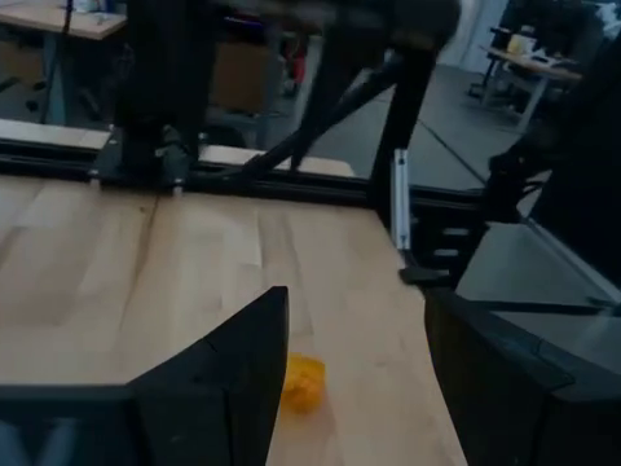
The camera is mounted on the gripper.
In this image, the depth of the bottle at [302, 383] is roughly 34 cm.
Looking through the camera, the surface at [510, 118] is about 497 cm away.
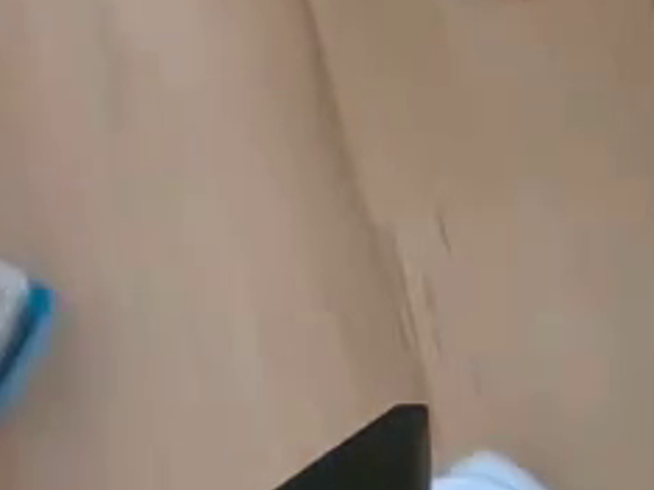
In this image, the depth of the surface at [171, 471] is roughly 28 cm.
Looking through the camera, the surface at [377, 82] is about 31 cm away.
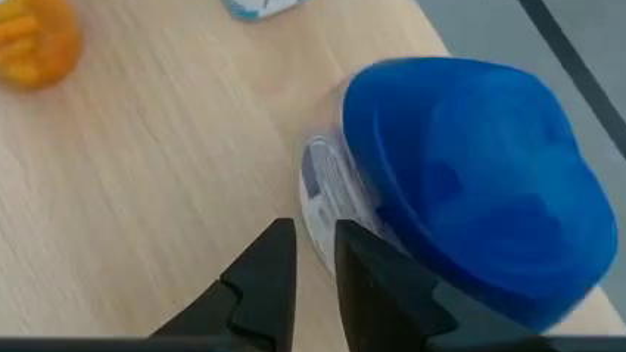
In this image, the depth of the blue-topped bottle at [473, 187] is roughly 9 cm.
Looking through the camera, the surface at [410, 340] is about 7 cm away.
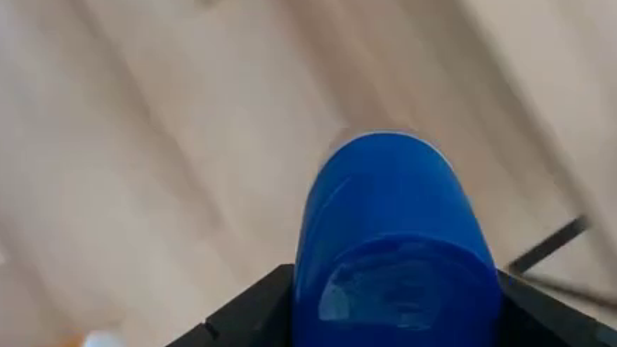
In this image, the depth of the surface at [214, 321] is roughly 7 cm.
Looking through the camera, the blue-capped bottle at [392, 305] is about 8 cm away.
